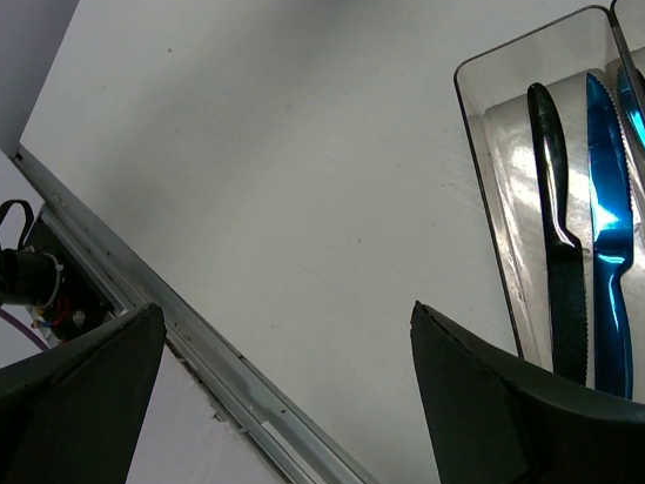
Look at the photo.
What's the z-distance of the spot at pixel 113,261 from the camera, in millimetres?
509 millimetres
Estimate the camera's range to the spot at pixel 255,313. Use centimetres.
38.6 centimetres
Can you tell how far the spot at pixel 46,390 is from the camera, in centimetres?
7.9 centimetres
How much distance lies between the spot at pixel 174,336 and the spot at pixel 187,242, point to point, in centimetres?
9.2 centimetres
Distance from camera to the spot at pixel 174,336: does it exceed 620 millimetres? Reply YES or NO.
NO
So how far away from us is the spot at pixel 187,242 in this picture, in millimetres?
445 millimetres
